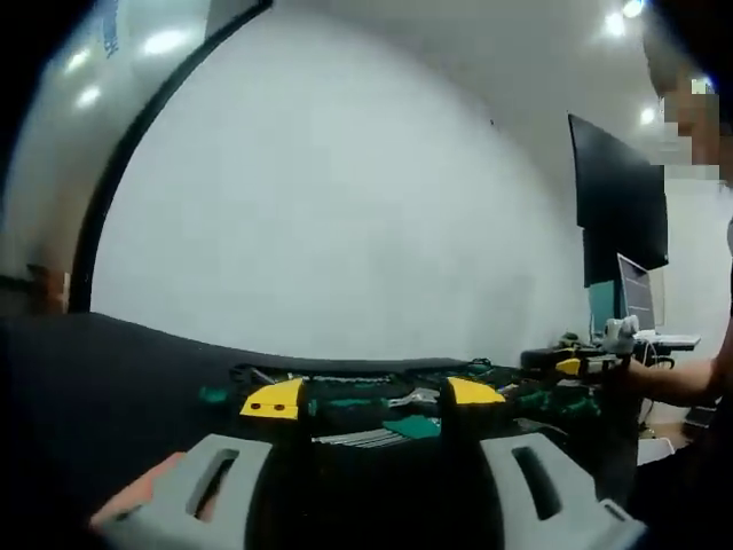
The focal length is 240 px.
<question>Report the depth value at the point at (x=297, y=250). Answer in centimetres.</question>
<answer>Maybe 61.9 centimetres.</answer>
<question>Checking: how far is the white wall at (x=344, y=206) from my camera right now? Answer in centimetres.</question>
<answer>The white wall at (x=344, y=206) sits about 69.8 centimetres away.</answer>
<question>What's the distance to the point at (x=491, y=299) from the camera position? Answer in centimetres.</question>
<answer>About 102.2 centimetres from the camera.</answer>
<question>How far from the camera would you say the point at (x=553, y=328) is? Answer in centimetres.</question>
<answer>147.6 centimetres, roughly.</answer>
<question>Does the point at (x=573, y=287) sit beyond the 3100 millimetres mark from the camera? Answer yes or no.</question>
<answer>no</answer>
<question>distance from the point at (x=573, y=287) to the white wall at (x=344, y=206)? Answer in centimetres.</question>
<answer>Looks like 229.4 centimetres.</answer>
